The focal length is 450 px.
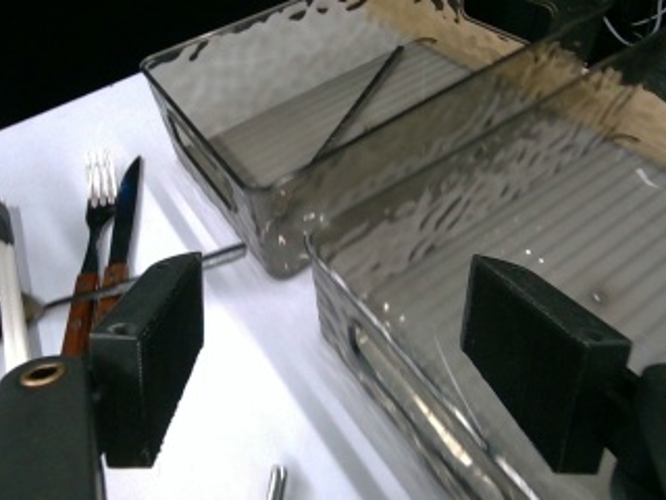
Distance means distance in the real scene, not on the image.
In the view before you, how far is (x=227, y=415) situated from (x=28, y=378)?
17.0 centimetres

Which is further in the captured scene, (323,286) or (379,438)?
(379,438)

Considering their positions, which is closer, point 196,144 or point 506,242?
point 196,144

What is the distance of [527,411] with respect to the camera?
0.282 ft

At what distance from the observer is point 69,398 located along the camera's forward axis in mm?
57

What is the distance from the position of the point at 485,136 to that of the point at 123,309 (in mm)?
196

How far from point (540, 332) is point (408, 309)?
0.169 meters

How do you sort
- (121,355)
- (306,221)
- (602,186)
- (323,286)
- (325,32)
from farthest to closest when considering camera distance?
(325,32), (602,186), (306,221), (323,286), (121,355)

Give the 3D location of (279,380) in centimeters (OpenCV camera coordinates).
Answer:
(-2.7, 6.6, 22.9)

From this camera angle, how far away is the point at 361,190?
25.1 cm

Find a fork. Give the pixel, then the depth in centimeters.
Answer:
(98, 180), 31.8 centimeters

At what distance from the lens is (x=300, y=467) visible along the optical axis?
0.668ft

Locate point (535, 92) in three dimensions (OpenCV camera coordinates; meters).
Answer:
(0.128, -0.100, 0.301)

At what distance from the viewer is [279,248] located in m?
0.241

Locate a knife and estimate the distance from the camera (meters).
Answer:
(127, 205), 0.304 meters

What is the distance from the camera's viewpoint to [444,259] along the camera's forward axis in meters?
0.269

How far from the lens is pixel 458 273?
0.262 meters

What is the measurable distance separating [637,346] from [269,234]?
0.187 m

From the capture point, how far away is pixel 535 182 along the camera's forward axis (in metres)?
0.299
